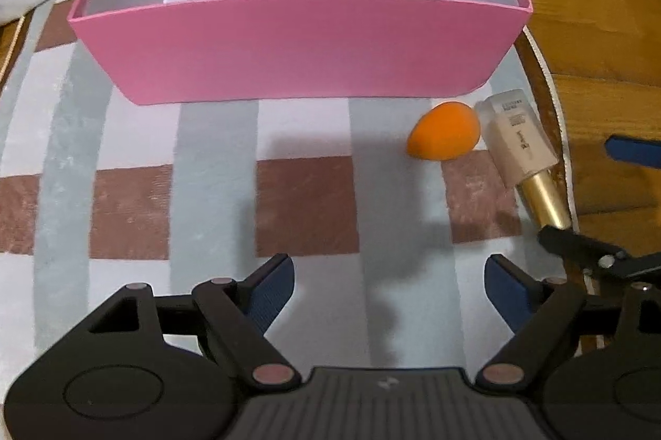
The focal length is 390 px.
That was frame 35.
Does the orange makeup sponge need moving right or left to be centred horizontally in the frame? left
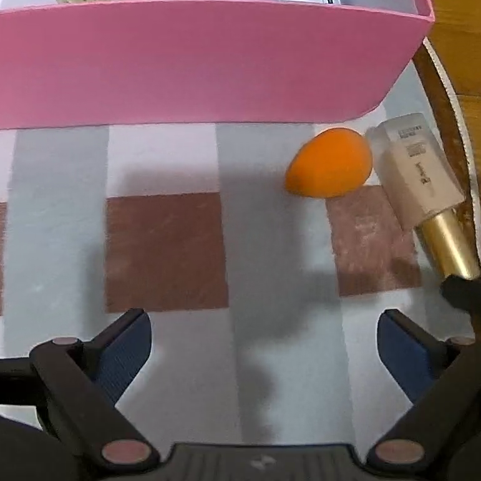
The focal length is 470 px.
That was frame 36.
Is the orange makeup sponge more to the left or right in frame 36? right
